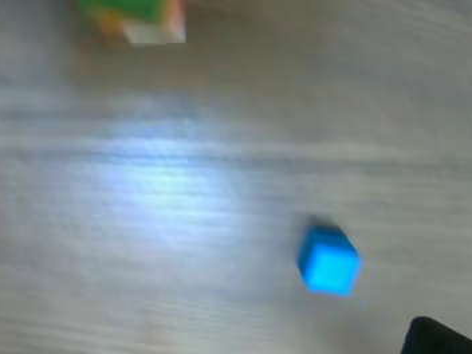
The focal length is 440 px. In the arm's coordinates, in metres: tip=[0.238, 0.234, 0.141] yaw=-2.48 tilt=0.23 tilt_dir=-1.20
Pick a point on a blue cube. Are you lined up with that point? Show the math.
Blue cube: pixel (329, 260)
Going straight down, the gripper lands at: (189, 151)
Offset right in the picture ≈ 0.073 m
Offset up in the picture ≈ -0.054 m
Picture right, in the arm's axes = (cos(yaw), sin(yaw)) = (cos(-2.48), sin(-2.48)) = (-0.789, -0.614)
Picture up, in the arm's axes = (-sin(yaw), cos(yaw)) = (0.614, -0.789)
Move = offset right * picture right + offset up * picture up = 0.073 * (-0.789, -0.614) + (-0.054) * (0.614, -0.789) = (-0.091, -0.002) m
New position = tip + move = (0.238, 0.234) + (-0.091, -0.002) = (0.147, 0.232) m
Distance to move = sqrt((-0.091)^2 + (-0.002)^2) = 0.091 m
Lined up (within 0.02 m)? 0.091 >= 0.02, so no
